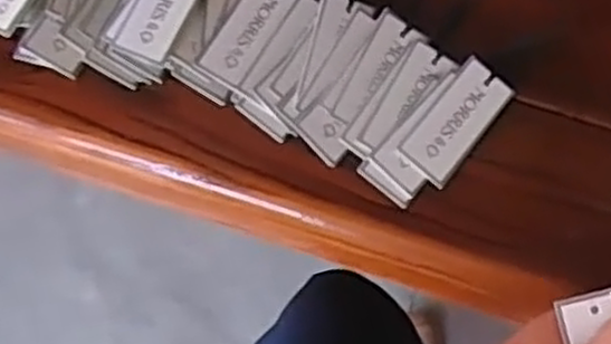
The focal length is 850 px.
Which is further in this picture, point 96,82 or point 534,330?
point 96,82

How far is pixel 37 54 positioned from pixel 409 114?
0.174 m

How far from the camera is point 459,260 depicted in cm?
36.9

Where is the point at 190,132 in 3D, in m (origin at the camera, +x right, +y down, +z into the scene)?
(-0.051, -0.018, 0.392)

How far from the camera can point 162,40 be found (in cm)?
38.6

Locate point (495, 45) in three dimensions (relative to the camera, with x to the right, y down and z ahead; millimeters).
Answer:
(89, -59, 393)

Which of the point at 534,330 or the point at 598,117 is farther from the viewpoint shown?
the point at 598,117

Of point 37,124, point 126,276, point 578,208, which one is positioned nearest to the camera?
point 578,208

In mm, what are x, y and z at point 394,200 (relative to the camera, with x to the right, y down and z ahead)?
(39, 12, 369)

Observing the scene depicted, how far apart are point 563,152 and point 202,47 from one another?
0.170m

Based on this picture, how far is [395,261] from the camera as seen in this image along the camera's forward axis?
374mm

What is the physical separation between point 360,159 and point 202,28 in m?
0.094

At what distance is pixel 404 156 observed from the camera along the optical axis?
37.2 cm

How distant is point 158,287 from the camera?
1.136 metres

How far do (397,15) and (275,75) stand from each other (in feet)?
0.212

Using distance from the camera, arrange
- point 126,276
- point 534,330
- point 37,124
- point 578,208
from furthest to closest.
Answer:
point 126,276
point 37,124
point 578,208
point 534,330

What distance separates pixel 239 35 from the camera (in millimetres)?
390

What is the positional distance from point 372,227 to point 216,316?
799mm

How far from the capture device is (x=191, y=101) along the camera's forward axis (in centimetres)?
39.4

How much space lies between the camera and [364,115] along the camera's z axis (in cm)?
37.9

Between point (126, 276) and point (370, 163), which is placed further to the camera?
point (126, 276)

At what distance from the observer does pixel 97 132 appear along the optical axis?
0.401 meters

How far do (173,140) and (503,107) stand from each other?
15.0 centimetres
